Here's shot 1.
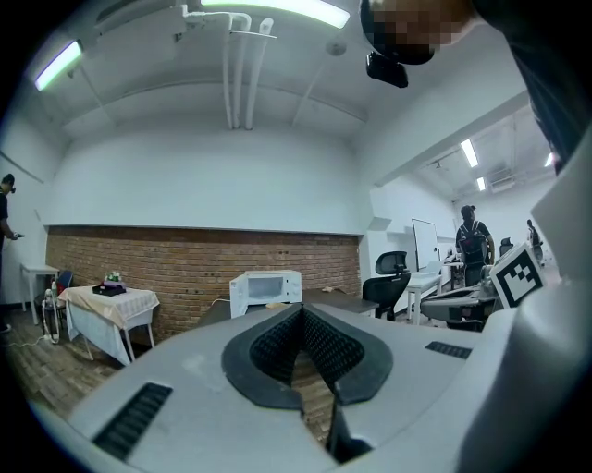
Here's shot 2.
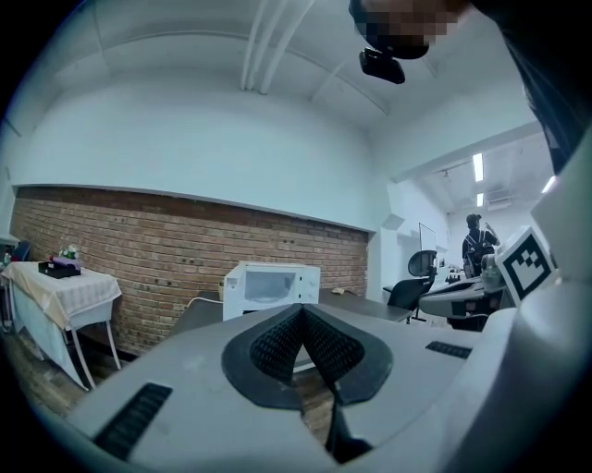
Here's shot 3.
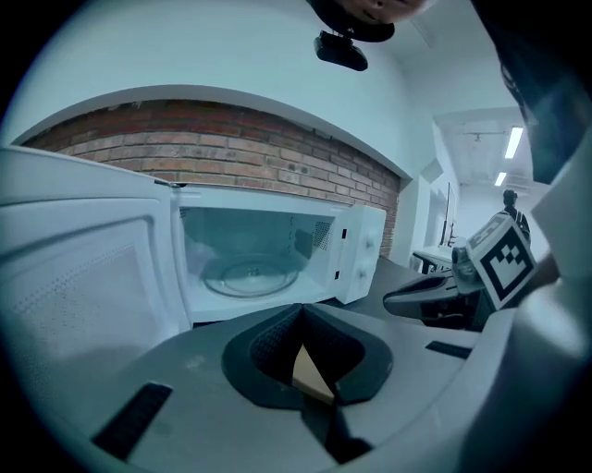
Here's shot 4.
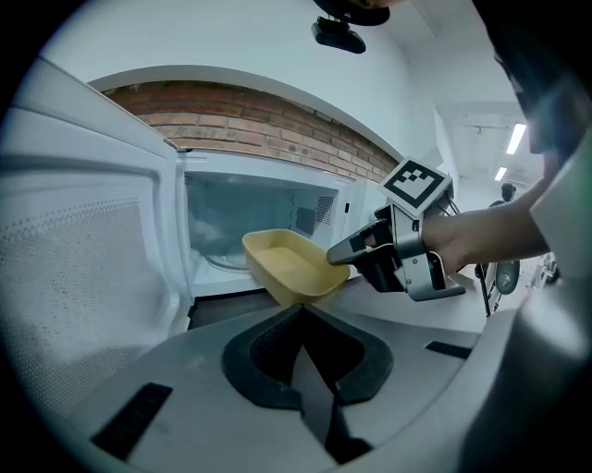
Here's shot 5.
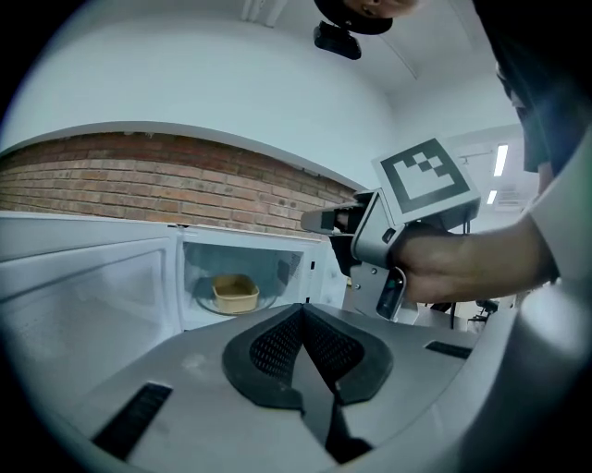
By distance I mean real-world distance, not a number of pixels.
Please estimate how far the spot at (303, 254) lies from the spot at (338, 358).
They're about 0.29 m apart.
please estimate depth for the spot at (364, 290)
The depth is 0.12 m.
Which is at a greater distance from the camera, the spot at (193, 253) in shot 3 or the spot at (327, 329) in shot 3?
The spot at (193, 253) in shot 3 is more distant.
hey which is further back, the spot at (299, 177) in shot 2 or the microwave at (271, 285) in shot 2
I think the spot at (299, 177) in shot 2.
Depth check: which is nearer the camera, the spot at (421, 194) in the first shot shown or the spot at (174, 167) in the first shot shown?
Closer: the spot at (174, 167) in the first shot shown
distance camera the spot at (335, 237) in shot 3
Approximately 0.29 m.
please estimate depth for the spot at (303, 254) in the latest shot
Somewhere near 0.35 m.
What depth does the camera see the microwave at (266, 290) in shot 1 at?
About 1.10 m.
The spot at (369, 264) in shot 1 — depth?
1.71 m or so.
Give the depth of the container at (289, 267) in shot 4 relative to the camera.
Close to 0.24 m.
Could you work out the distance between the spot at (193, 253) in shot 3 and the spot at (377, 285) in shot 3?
roughly 0.58 m
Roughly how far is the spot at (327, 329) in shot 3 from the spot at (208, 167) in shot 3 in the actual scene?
Approximately 0.65 m.
